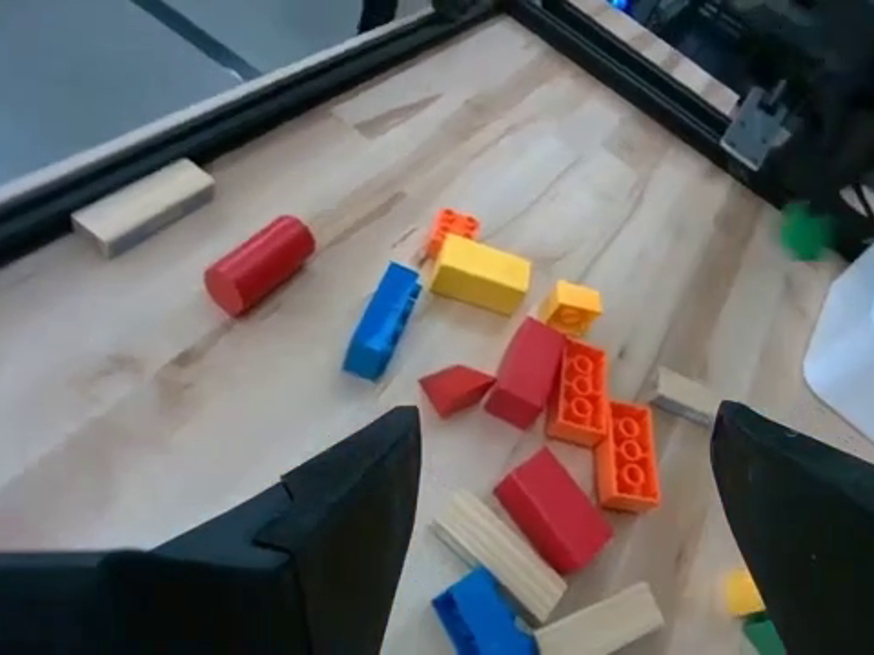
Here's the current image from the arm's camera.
### To put the blue brick located at <381, 326> where the red block located at <559, 519> is, should it go right or left in the photo?
(A) left
(B) right
B

### Which horizontal direction does the wooden block located at <130, 215> take toward the red block located at <559, 519> in this image, right or left?
(A) left
(B) right
B

### Considering only the vertical axis of the image, is the red block located at <559, 519> down or up from the wooden block located at <130, 215>?
(A) up
(B) down
B

